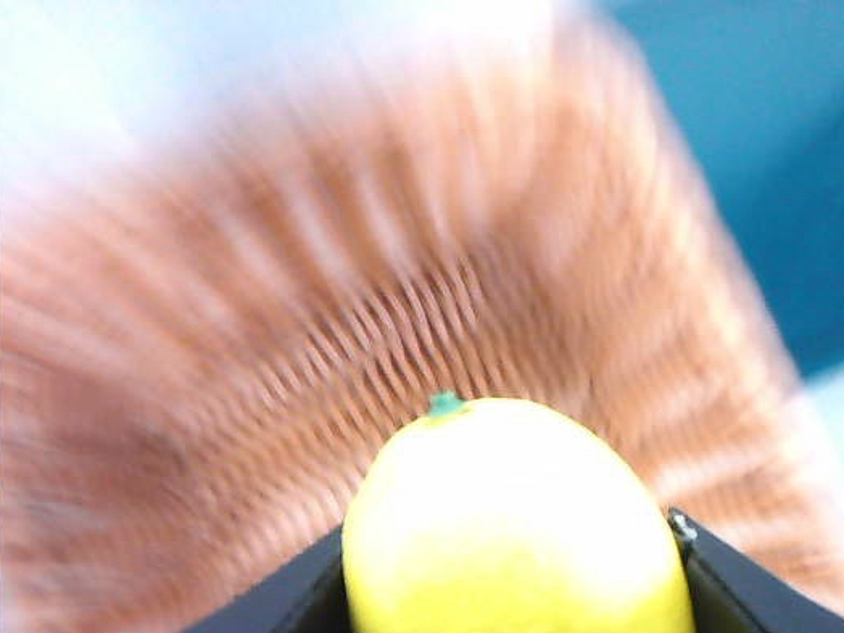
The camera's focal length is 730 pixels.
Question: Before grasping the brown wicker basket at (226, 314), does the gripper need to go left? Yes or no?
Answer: Yes.

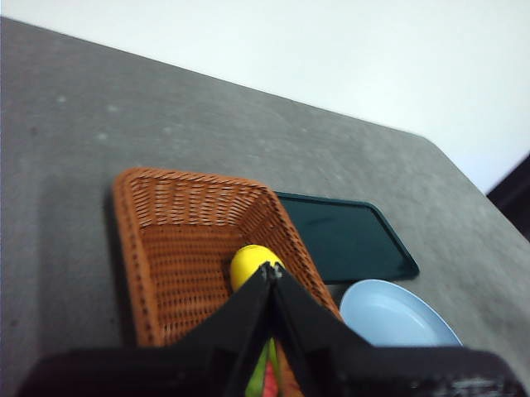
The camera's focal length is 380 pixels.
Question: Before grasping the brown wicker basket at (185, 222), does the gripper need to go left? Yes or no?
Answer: Yes.

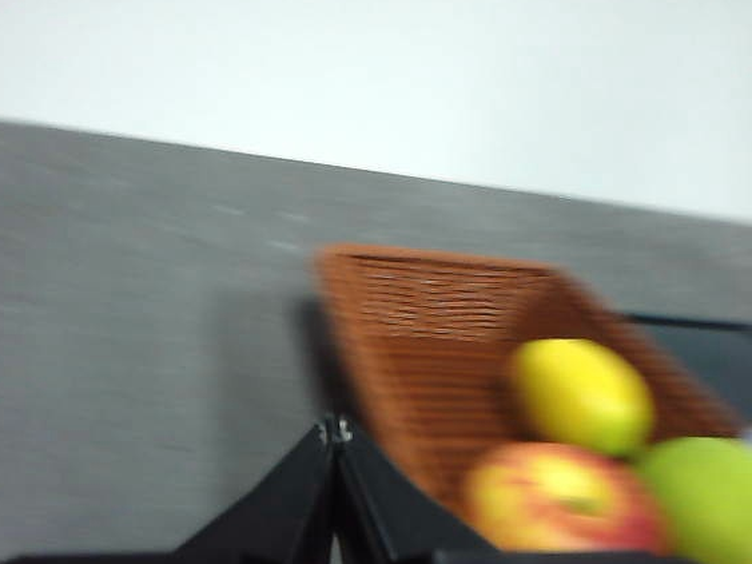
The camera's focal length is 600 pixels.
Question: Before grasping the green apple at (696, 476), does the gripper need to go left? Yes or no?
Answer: No.

